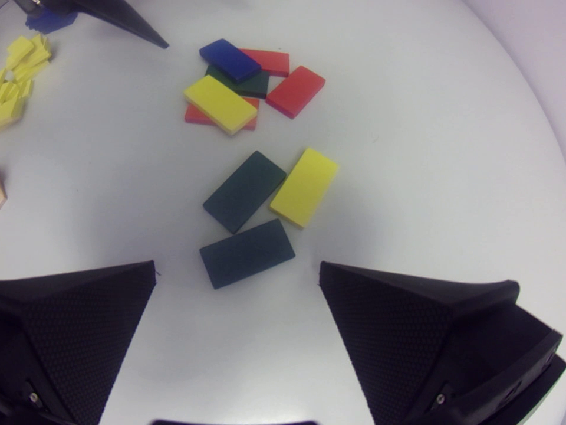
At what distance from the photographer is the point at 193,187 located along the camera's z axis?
137 mm

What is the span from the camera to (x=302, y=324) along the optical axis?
12.6 cm

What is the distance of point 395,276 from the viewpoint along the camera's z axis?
7.6 cm

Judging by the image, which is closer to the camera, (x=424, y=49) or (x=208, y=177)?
(x=208, y=177)

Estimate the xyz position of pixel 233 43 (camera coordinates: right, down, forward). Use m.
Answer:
(-0.033, -0.127, 0.172)

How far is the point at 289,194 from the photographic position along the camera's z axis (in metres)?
0.138

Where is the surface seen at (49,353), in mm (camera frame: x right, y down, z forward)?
(-46, 31, 34)

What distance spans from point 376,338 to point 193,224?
0.329ft

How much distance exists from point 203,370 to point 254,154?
11.5 cm

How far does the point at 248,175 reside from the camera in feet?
0.449

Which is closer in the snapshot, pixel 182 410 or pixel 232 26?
pixel 182 410

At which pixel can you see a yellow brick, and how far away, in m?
(304, 186), 0.140 m

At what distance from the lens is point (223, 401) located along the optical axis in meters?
0.108

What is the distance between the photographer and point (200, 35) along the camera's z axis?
172 millimetres

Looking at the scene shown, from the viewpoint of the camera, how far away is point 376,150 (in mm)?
162

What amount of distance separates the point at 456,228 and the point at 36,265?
0.876 ft

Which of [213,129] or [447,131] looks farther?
[447,131]

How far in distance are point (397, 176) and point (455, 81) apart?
0.157 meters
